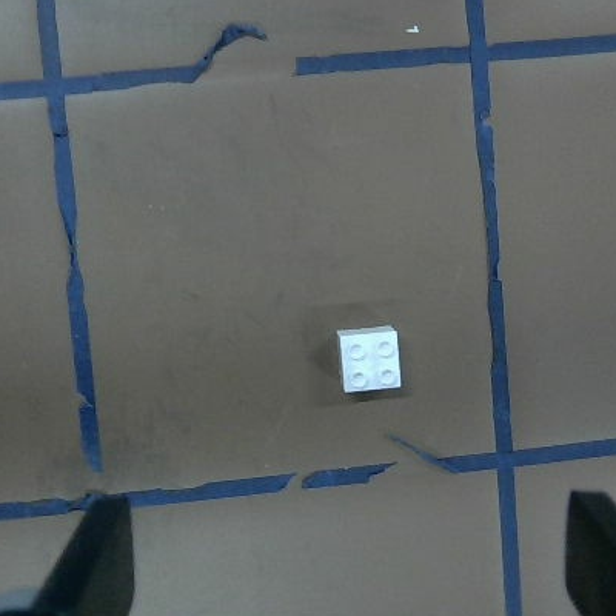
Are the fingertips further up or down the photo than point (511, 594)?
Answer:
up
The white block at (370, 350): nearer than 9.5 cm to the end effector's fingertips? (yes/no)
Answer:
no
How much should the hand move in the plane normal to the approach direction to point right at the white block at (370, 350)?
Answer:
3.0 cm to the right, 2.0 cm down
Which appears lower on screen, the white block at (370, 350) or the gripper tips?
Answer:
the gripper tips
